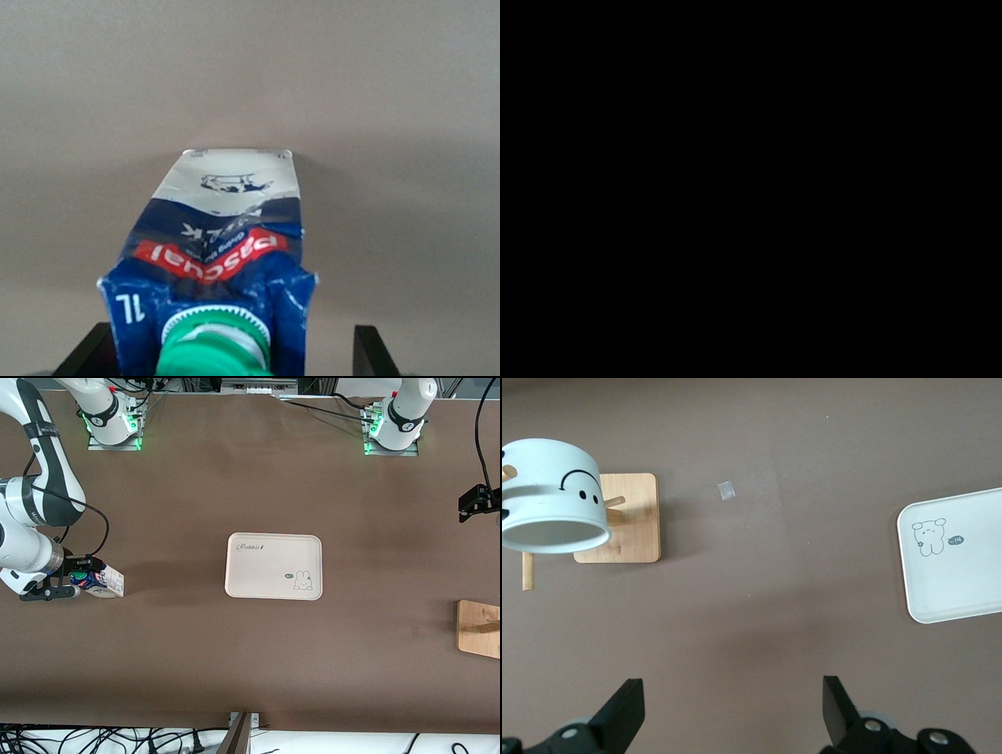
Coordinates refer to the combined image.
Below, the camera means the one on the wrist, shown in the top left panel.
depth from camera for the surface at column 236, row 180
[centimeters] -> 23cm.
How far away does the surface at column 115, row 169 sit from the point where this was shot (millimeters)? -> 301mm.
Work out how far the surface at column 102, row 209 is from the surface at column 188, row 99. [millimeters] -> 99mm.
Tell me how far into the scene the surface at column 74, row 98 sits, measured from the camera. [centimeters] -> 29cm.
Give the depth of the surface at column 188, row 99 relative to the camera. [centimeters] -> 29cm.
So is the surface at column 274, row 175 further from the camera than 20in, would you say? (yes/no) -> No.
